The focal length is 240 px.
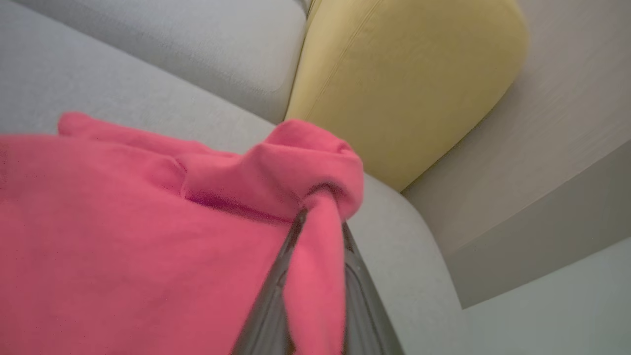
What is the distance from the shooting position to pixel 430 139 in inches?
17.97

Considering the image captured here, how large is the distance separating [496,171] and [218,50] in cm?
54.6

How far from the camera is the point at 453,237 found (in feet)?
1.43

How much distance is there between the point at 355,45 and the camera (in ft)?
1.20

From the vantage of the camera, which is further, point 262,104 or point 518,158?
point 262,104

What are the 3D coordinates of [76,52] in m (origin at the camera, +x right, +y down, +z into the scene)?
(-0.246, -0.149, 0.235)

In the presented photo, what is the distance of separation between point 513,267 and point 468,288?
9.8 cm

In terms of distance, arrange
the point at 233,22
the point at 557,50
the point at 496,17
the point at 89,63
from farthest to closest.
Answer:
the point at 233,22 → the point at 557,50 → the point at 496,17 → the point at 89,63

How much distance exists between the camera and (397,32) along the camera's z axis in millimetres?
343

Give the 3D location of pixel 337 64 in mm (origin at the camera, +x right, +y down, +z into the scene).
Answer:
(35, -214, 390)

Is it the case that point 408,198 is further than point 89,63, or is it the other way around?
point 408,198

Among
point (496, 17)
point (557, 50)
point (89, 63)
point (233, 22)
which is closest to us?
point (89, 63)

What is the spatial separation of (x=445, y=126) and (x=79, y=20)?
642 millimetres

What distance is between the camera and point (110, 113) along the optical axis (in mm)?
200

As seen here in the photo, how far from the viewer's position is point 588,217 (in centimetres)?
34.9

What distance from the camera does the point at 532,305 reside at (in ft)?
1.55

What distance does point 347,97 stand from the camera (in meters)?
0.41

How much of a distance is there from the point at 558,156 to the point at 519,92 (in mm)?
155

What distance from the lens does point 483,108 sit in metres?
0.41

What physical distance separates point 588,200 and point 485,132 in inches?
7.42

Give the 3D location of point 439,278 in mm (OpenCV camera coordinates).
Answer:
(165, 108, 321)

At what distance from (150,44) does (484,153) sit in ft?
2.03

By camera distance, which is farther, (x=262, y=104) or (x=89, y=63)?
(x=262, y=104)
